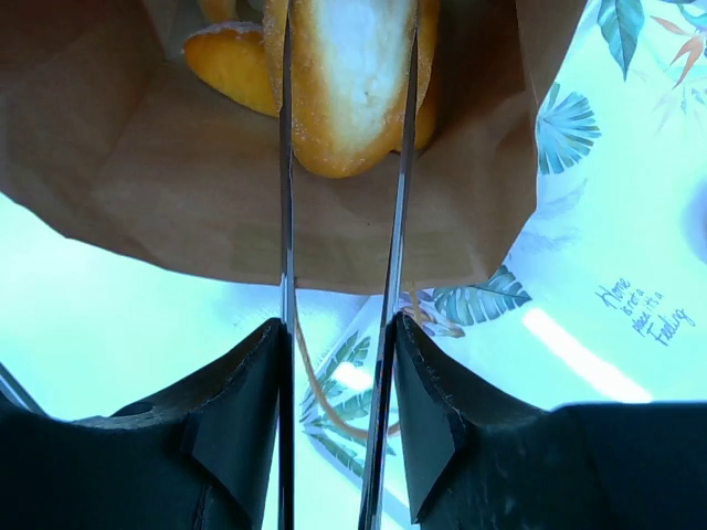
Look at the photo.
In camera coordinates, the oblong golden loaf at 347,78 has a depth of 20.5 cm.
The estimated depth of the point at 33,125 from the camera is 21.6 cm.
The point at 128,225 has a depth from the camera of 23.5 cm.
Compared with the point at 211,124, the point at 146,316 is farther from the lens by 8.7 cm.
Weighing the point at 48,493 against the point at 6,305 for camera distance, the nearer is the point at 48,493.
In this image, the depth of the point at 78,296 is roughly 40.5 cm.
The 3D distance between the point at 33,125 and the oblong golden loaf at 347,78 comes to 15.9 cm.
